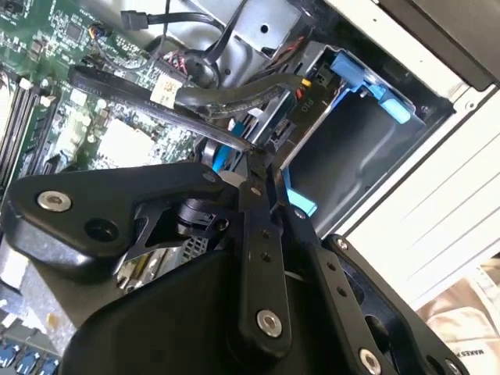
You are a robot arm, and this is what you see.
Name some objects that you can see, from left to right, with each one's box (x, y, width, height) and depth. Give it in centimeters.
- green circuit board: [0, 0, 194, 190]; 31.0 cm
- black sleeved cable: [68, 66, 187, 86]; 13.7 cm

